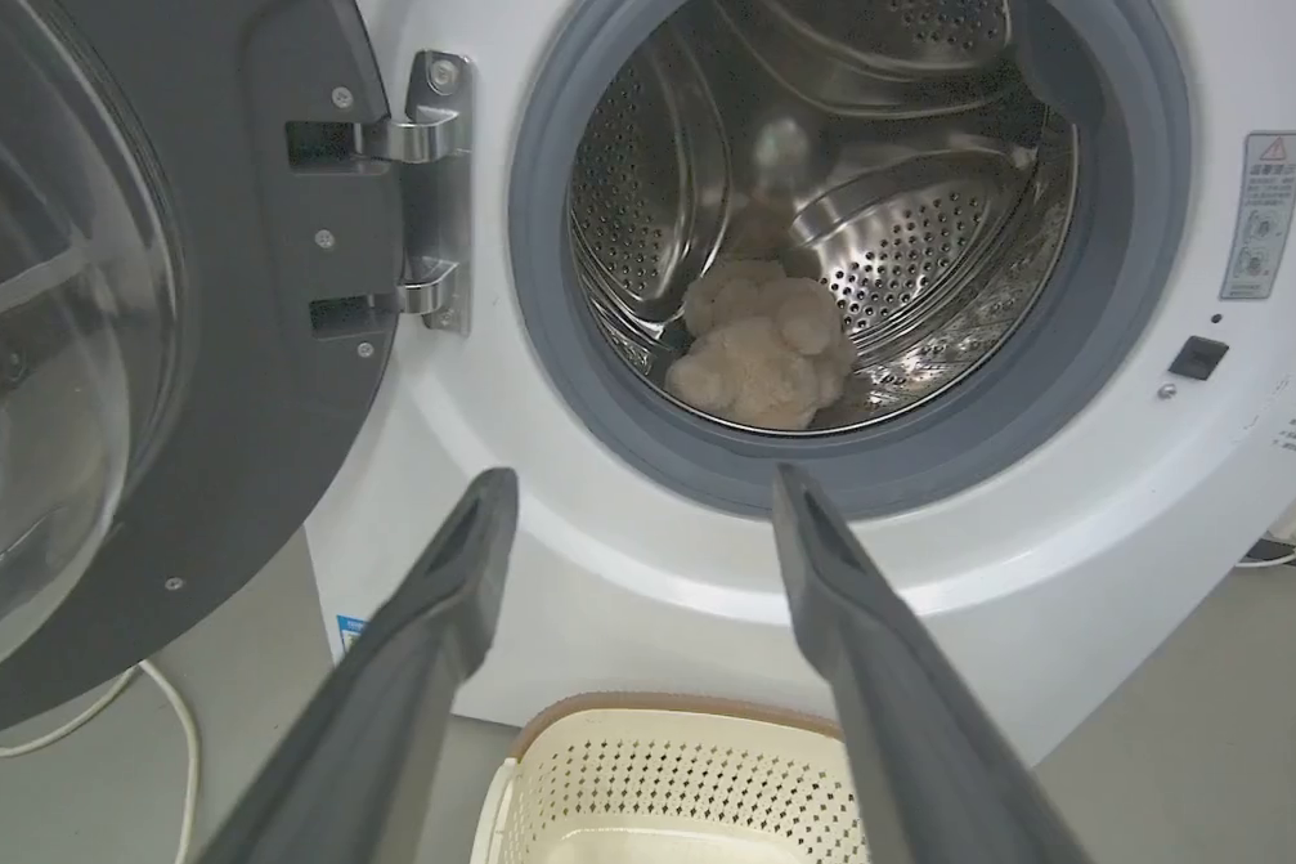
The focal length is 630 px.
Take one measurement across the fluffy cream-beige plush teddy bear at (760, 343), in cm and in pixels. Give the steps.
Real size ≈ 18.7 cm
Edges: (683, 318), (848, 373)
Size in pixels = √((848 - 683)² + (373 - 318)²) = 174 px
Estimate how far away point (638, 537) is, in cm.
44.2
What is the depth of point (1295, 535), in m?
0.948
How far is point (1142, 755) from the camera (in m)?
0.681
